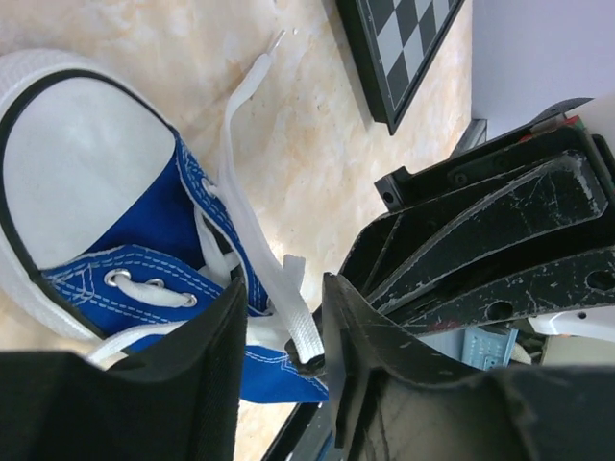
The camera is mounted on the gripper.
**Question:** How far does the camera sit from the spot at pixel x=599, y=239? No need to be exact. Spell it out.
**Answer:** One hundred forty-one millimetres

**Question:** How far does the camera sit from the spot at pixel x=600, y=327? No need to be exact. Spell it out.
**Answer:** Three hundred ninety-nine millimetres

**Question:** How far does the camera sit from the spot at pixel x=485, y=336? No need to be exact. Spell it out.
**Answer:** Eight hundred seventy-seven millimetres

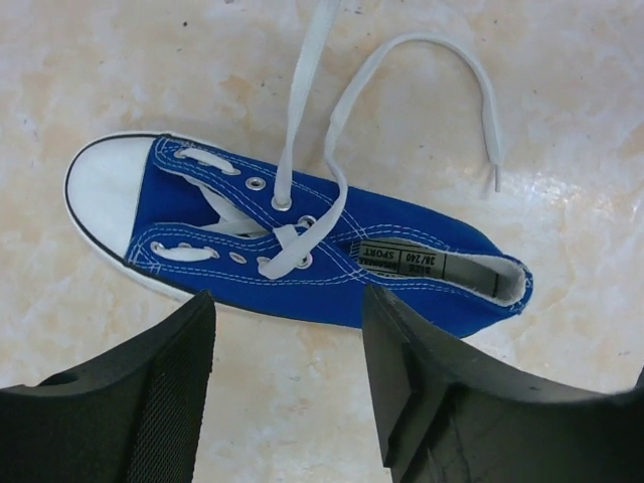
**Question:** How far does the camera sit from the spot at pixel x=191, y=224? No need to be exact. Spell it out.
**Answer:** Two hundred twenty millimetres

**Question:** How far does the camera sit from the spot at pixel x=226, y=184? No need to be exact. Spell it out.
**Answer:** Two hundred ten millimetres

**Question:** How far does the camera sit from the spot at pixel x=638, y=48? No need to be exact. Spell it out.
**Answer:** Two hundred fifty-nine millimetres

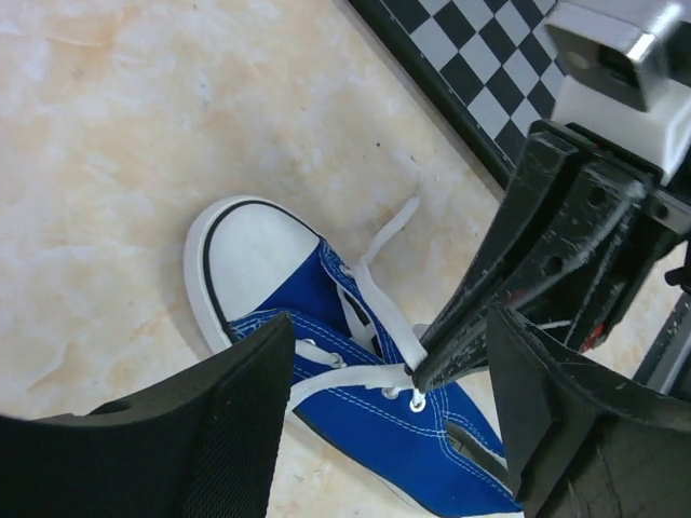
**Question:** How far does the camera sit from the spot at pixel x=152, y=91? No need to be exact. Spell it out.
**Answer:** Two hundred eighty-nine millimetres

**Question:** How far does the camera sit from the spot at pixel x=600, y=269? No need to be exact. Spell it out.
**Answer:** One hundred eighty-nine millimetres

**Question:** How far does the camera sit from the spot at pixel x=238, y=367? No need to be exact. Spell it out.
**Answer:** Ninety-six millimetres

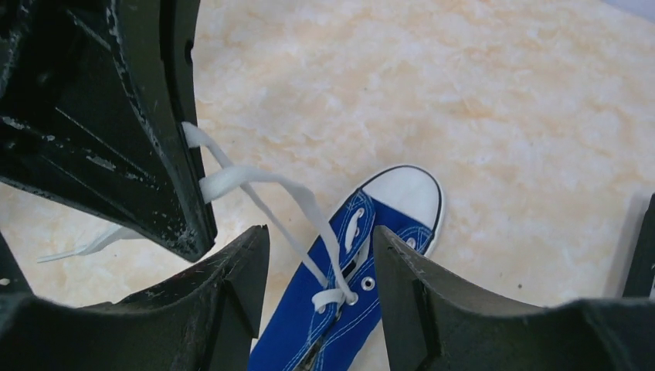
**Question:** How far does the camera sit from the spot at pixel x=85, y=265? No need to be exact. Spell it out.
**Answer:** Three hundred twenty-nine millimetres

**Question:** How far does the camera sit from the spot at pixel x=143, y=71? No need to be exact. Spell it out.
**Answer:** Ninety-six millimetres

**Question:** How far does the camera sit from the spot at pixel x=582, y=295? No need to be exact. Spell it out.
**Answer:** Two hundred eighty millimetres

